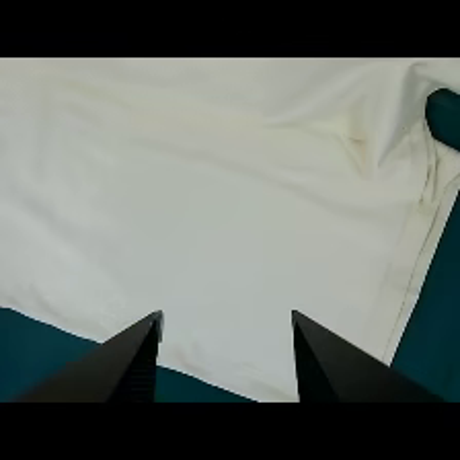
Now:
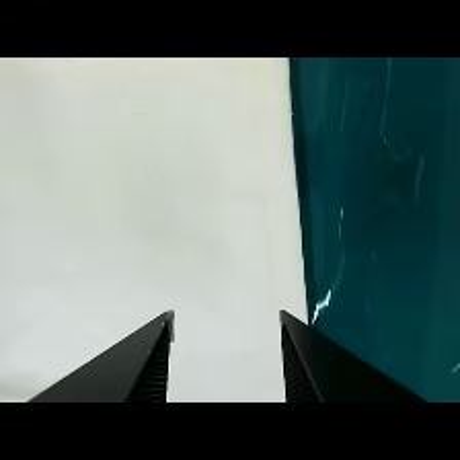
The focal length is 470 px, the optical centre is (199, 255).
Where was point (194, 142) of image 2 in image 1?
[341, 273]
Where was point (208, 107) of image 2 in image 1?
[360, 258]
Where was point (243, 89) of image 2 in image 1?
[386, 258]
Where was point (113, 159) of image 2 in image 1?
[284, 260]
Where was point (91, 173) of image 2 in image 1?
[263, 261]
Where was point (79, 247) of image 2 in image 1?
[228, 301]
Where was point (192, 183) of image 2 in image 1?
[327, 295]
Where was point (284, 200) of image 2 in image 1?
[379, 328]
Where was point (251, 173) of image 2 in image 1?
[367, 305]
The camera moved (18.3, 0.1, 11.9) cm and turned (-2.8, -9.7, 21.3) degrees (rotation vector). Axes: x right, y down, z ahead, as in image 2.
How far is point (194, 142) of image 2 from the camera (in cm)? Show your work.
Same point in image 1: (341, 273)
Lens distortion: small
Without the rotation = (341, 273) rotated by (2.8, 9.7, -21.3) degrees = (424, 179)
Shift in x = 424 - 194 = 230 px
Pixels from centre = 424 - 199 = 225 px
Depth = (focal length * move right - pixels from centre * move ahead) / shift = (470 * 18.3 - 225 * 11.9) / 230 = (8601 - 2677.5) / 230 = 5923.5 / 230 = 25.8 cm
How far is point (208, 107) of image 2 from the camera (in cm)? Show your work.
Same point in image 1: (360, 258)
Lens distortion: small
Without the rotation = (360, 258) rotated by (2.8, 9.7, -21.3) degrees = (439, 156)
Shift in x = 439 - 208 = 231 px
Pixels from centre = 439 - 199 = 240 px
Depth = (focal length * move right - pixels from centre * move ahead) / shift = (470 * 18.3 - 240 * 11.9) / 231 = (8601 - 2856) / 231 = 5745 / 231 = 24.9 cm
